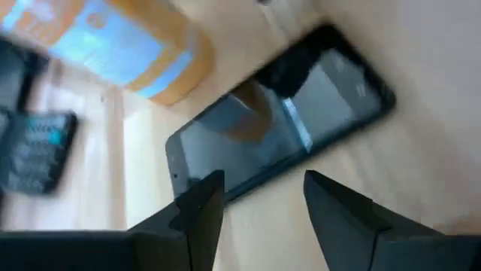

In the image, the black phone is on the right.
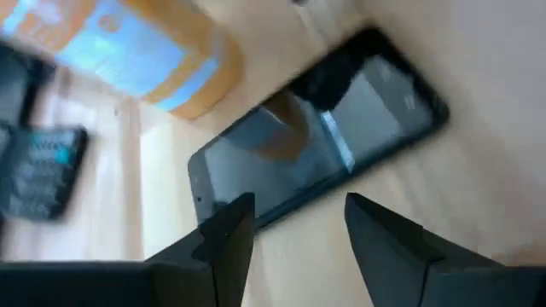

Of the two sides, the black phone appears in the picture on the right.
